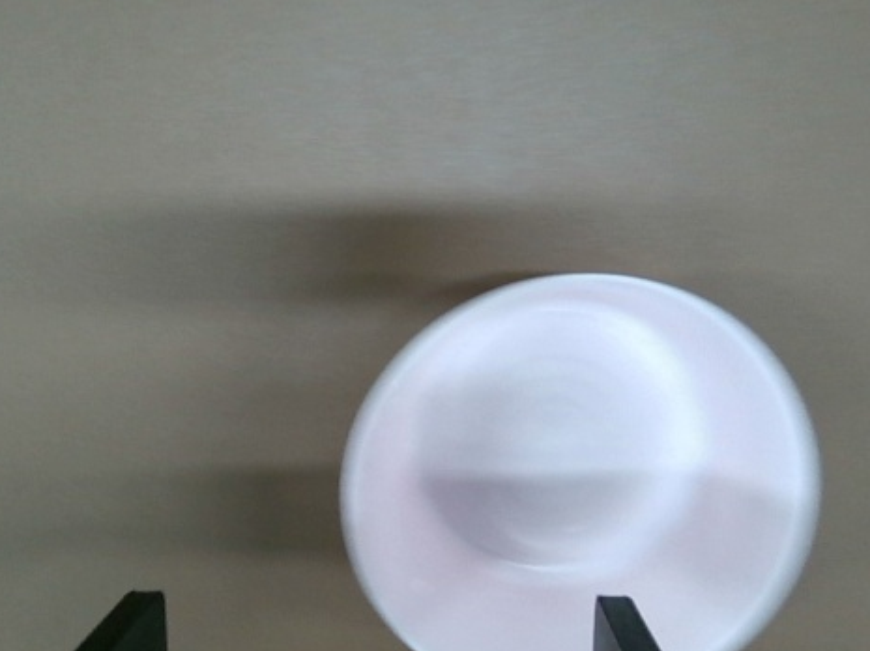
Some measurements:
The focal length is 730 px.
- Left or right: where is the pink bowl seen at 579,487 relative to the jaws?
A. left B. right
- B.
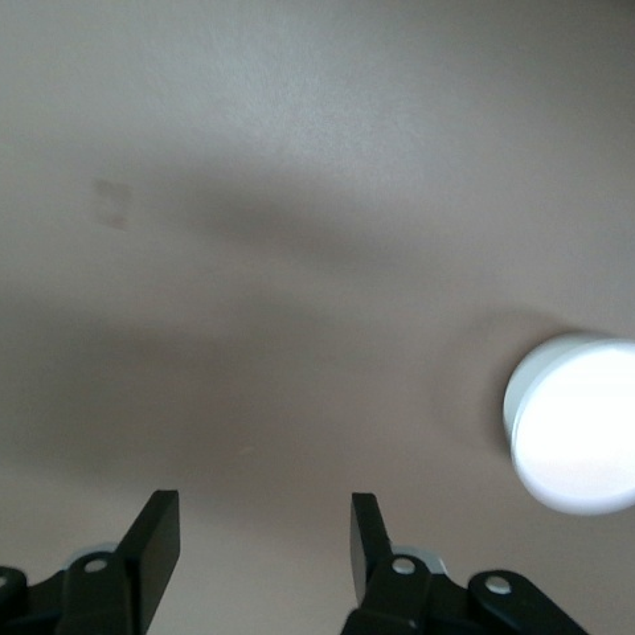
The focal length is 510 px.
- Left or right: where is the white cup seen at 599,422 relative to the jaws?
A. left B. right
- B.
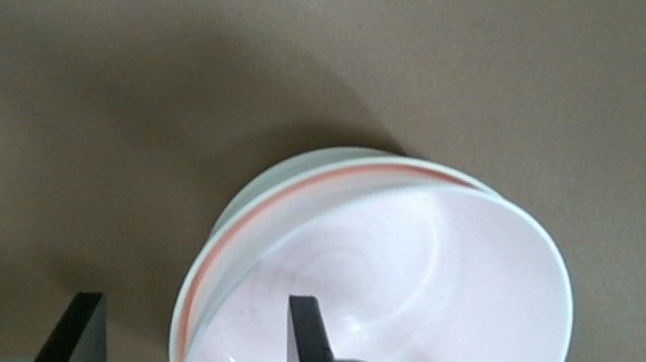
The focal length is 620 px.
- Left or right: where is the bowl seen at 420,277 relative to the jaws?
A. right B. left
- A.
